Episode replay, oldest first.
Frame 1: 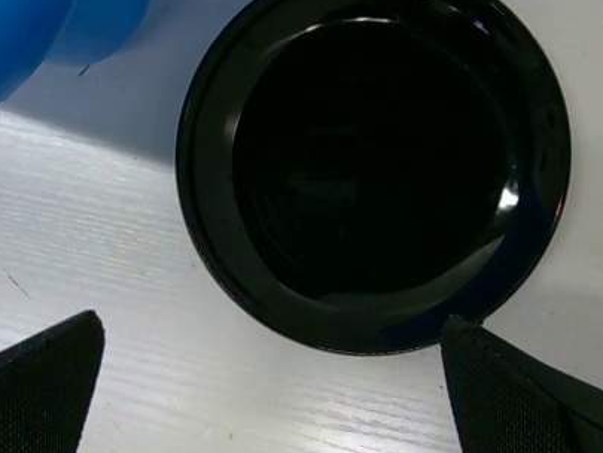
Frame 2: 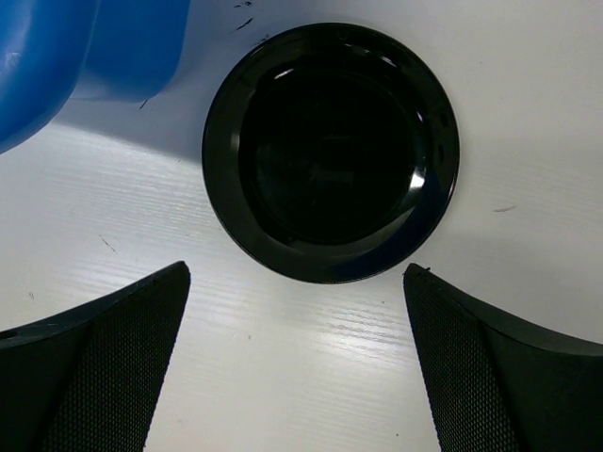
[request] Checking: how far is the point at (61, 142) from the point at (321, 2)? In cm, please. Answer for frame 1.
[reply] It's about 12 centimeters.
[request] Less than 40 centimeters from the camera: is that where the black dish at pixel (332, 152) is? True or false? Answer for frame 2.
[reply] true
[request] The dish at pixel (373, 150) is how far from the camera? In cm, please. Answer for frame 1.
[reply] Estimated at 23 centimeters.
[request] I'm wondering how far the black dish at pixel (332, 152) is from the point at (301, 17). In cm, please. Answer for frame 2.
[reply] Straight line: 8 centimeters.
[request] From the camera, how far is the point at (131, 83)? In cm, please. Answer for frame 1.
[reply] It's 24 centimeters away.
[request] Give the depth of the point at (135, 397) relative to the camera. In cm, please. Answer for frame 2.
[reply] The point at (135, 397) sits about 10 centimeters away.
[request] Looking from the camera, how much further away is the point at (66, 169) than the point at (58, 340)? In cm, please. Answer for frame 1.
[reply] Estimated 12 centimeters.
